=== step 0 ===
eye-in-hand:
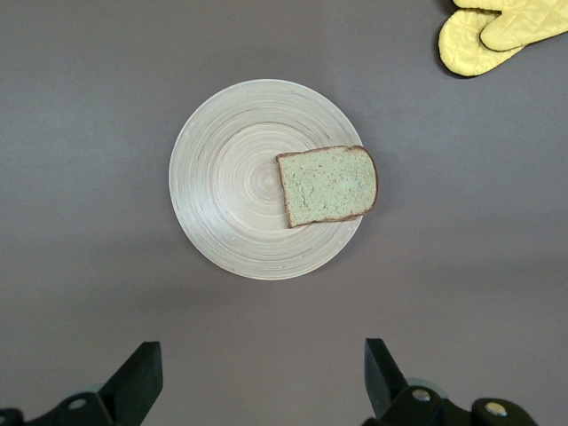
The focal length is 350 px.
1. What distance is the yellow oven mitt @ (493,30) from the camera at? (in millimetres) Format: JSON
{"estimate_mm": 501}
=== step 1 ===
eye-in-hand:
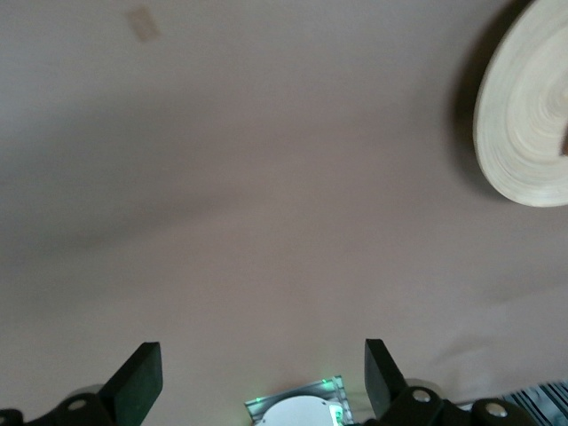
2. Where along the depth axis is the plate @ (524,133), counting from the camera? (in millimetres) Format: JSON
{"estimate_mm": 455}
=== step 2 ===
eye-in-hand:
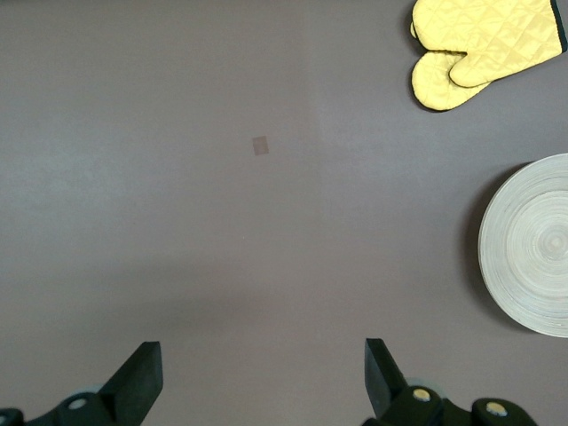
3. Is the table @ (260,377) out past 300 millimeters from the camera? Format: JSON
{"estimate": true}
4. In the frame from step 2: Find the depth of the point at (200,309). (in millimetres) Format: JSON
{"estimate_mm": 591}
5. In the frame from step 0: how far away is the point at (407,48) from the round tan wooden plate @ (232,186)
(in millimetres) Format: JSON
{"estimate_mm": 349}
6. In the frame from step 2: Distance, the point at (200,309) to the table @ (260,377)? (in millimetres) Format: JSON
{"estimate_mm": 160}
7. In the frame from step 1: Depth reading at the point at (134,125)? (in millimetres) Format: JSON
{"estimate_mm": 397}
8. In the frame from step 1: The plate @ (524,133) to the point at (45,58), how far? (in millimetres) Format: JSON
{"estimate_mm": 580}
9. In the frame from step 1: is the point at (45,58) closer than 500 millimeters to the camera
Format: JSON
{"estimate": true}
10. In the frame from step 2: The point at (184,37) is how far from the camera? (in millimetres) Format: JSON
{"estimate_mm": 568}
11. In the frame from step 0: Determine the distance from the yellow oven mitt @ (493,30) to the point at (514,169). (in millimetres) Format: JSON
{"estimate_mm": 213}
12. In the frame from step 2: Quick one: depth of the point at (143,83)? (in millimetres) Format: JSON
{"estimate_mm": 572}
